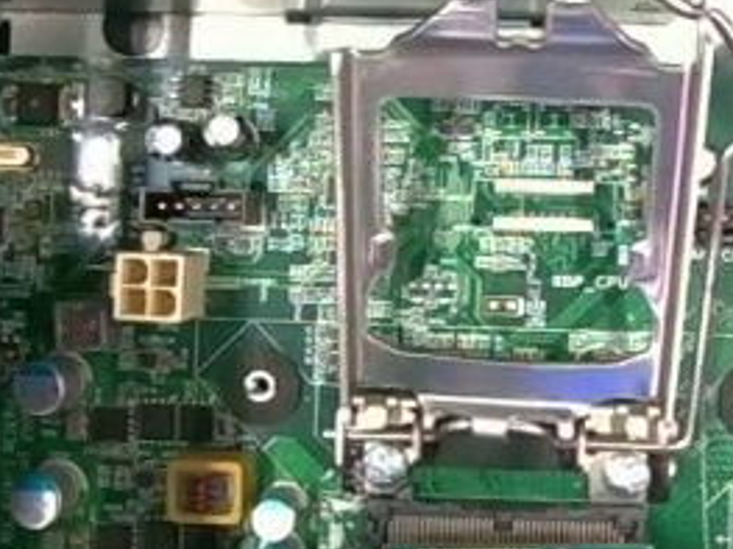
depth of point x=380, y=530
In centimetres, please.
16.5 cm, roughly.
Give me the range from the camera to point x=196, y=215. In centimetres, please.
The depth is 17.0 cm.
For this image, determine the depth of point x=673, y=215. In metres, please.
Around 0.143 m.
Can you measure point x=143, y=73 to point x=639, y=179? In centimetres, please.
It comes to 7.8 cm.
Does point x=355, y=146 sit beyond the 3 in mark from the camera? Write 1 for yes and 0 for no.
1
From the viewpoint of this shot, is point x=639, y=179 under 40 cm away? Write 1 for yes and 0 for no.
1
